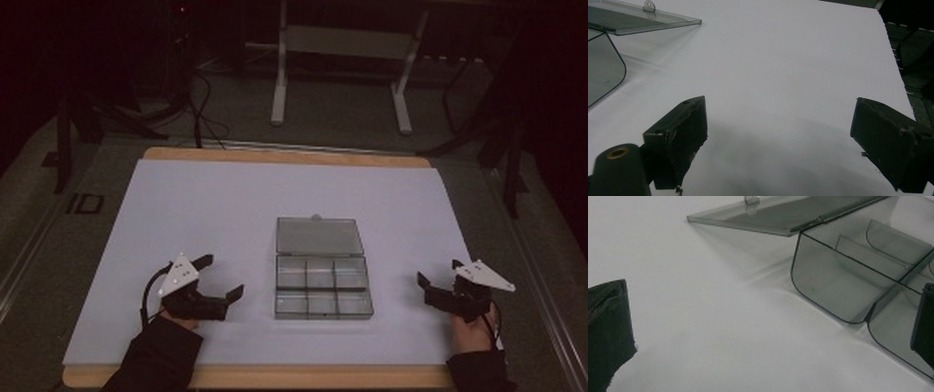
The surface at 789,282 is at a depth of 22.0 centimetres.
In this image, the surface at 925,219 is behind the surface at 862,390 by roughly 14.3 centimetres.
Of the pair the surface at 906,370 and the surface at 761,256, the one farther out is the surface at 761,256.
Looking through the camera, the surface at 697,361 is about 15.3 centimetres away.
